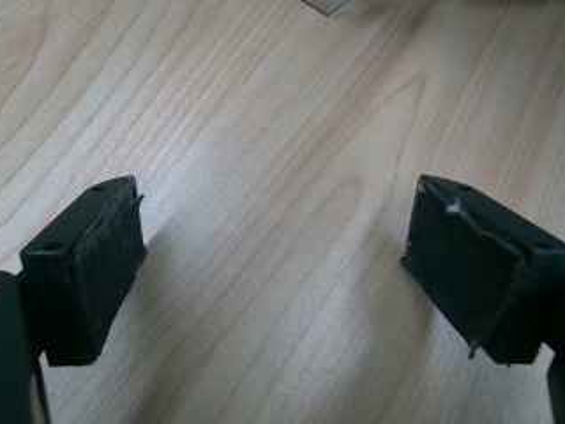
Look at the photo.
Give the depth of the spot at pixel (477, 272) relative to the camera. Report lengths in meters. 0.072 m
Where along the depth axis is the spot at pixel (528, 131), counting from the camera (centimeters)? 12.7 cm
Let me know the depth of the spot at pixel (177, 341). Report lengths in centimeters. 9.2 cm
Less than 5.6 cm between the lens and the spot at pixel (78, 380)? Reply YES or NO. NO
